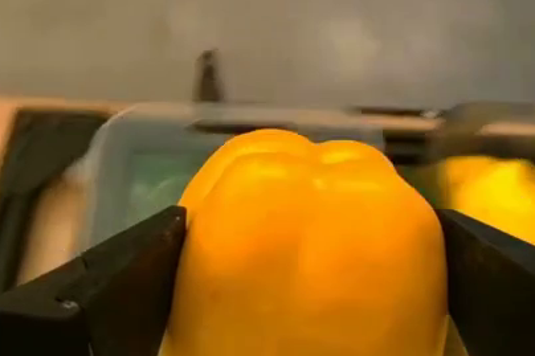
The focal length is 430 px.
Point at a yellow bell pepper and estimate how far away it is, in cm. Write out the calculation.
Pixel: (310, 310)
Edges: (180, 259), (444, 259)
Size in pixels = 444 - 180 = 264 px
Physical size ≈ 5.8 cm
Depth = focal length * physical size / size in pixels = 430 * 5.8 / 264 = 9.4 cm
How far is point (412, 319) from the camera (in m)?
0.088
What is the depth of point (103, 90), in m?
1.225
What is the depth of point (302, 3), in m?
1.405
